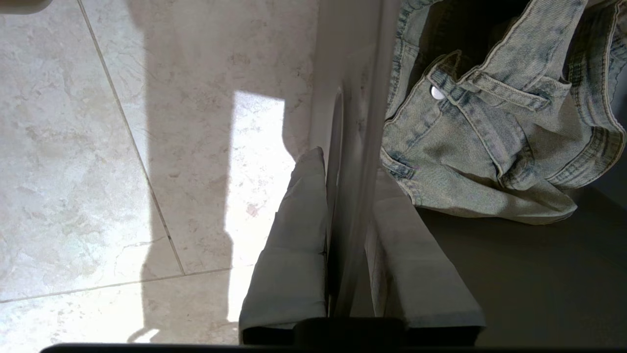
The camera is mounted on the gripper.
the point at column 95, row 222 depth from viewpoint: 406 millimetres
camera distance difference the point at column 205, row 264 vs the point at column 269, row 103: 83 millimetres
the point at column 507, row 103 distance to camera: 253 millimetres
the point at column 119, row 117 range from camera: 355 millimetres
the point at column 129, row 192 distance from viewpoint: 392 millimetres
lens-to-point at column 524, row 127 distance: 276 millimetres
